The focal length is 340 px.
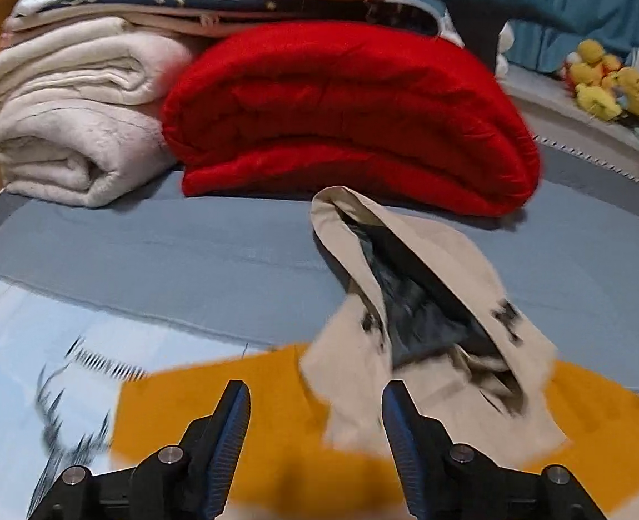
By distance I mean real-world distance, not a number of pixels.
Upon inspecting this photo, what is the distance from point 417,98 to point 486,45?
1.103 ft

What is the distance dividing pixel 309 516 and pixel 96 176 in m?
0.59

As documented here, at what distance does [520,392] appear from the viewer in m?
0.25

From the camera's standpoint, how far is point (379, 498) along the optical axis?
0.21 meters

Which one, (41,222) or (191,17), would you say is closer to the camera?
(191,17)

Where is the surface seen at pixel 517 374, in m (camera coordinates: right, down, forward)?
(0.170, 0.092, 0.244)

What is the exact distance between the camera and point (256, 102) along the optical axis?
0.40m

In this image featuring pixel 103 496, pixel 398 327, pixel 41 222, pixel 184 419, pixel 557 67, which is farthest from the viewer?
pixel 557 67

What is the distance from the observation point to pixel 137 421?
0.25 meters

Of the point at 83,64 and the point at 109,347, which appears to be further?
the point at 83,64

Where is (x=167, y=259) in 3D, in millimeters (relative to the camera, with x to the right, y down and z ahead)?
(-205, -5, 431)

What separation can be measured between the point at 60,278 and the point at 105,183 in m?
0.17

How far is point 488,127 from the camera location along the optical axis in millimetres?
376

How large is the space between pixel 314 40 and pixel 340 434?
16.50 inches

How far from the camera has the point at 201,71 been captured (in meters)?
0.38

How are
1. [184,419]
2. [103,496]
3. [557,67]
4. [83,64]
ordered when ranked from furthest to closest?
[557,67] > [83,64] > [184,419] > [103,496]

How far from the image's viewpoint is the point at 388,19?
41.9 centimetres

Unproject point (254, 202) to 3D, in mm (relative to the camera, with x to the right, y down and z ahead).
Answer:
(-99, -89, 515)

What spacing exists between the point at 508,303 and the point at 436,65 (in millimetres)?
281

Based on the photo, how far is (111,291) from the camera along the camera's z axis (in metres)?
0.39

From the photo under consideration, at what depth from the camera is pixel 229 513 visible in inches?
7.78

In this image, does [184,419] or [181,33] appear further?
[181,33]

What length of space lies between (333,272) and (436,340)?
0.16 meters
